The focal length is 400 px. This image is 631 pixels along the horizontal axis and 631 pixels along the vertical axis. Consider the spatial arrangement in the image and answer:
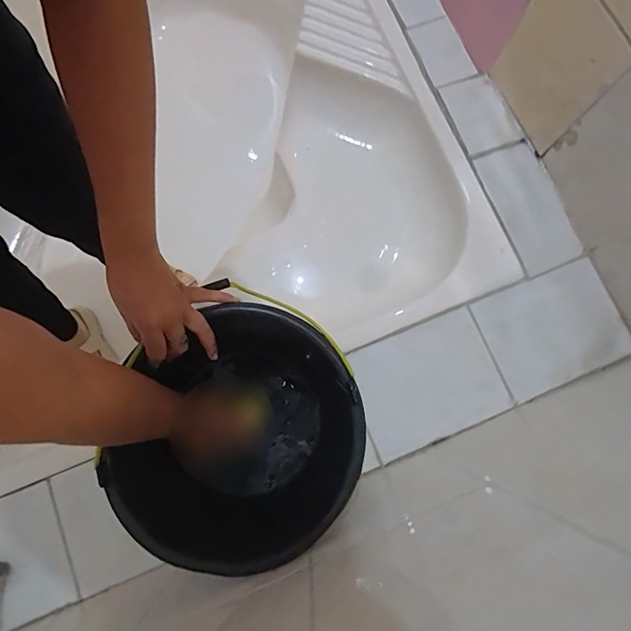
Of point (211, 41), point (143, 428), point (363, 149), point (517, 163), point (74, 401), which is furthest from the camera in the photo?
point (211, 41)

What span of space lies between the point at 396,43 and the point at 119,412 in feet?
2.780

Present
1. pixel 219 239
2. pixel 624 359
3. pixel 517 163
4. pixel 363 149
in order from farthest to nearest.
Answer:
pixel 219 239
pixel 363 149
pixel 517 163
pixel 624 359

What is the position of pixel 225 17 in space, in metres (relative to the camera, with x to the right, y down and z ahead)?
(-0.275, -0.906, 1.210)

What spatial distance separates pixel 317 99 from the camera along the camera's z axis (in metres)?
0.847

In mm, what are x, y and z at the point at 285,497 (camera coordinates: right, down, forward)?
(-44, 263, 575)

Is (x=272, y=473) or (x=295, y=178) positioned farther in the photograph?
(x=295, y=178)

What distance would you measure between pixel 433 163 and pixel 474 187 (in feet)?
0.314

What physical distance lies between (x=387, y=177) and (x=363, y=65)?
0.747 feet

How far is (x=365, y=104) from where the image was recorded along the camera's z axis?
821 millimetres

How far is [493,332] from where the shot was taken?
703 mm

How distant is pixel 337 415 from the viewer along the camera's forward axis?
0.597 meters

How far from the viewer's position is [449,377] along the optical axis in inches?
28.23

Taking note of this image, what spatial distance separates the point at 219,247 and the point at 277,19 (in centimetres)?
76.7

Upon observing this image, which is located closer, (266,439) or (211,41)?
(266,439)

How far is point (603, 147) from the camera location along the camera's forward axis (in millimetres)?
657

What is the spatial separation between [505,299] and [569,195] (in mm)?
233

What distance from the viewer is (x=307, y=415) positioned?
604 millimetres

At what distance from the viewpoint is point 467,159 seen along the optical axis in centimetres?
75.6

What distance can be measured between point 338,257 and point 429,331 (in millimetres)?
260

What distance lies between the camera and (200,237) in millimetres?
946

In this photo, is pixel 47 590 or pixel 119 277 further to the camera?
pixel 47 590

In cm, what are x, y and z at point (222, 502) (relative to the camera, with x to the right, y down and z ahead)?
(-13.1, 26.2, 55.8)
